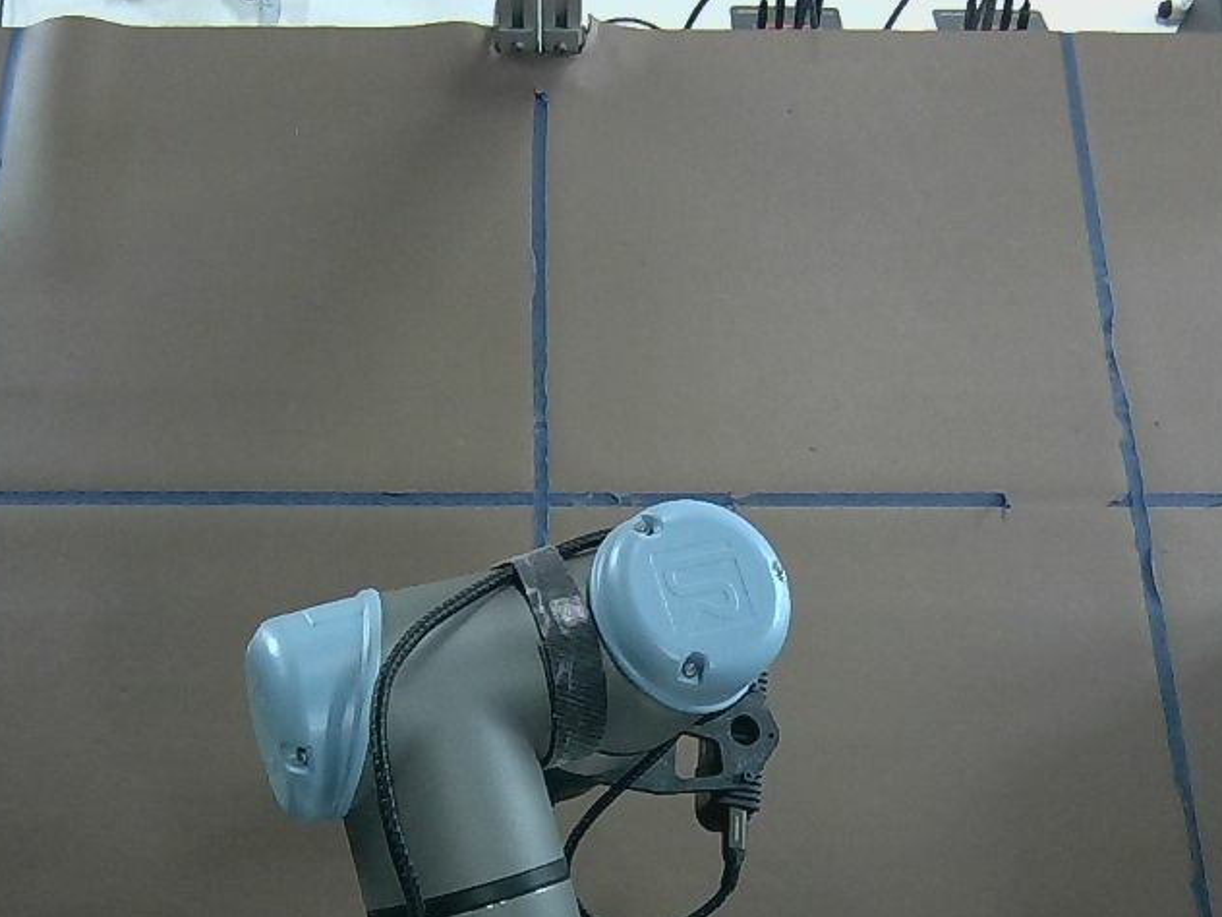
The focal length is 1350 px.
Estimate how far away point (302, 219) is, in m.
0.979
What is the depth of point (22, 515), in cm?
89.1
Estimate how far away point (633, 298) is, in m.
0.954
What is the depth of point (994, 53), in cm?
103.3
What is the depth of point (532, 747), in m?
0.488
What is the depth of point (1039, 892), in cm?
80.6
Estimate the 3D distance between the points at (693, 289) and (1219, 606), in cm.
41.3
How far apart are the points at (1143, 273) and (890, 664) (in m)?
0.365
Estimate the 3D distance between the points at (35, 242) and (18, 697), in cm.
34.5
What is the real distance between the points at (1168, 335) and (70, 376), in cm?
76.2
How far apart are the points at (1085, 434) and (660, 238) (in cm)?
32.9
